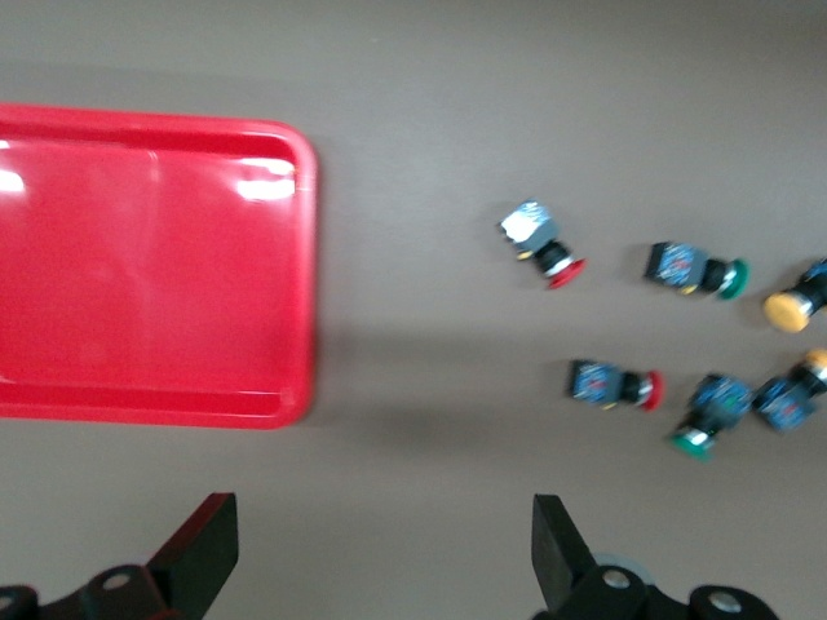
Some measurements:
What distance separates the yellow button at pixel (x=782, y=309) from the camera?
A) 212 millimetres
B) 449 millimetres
B
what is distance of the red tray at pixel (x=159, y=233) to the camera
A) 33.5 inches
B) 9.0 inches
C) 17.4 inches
C
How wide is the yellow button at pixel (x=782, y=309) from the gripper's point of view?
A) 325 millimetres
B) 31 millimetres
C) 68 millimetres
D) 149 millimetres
B
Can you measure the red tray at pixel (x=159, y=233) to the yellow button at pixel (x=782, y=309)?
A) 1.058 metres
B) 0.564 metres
B
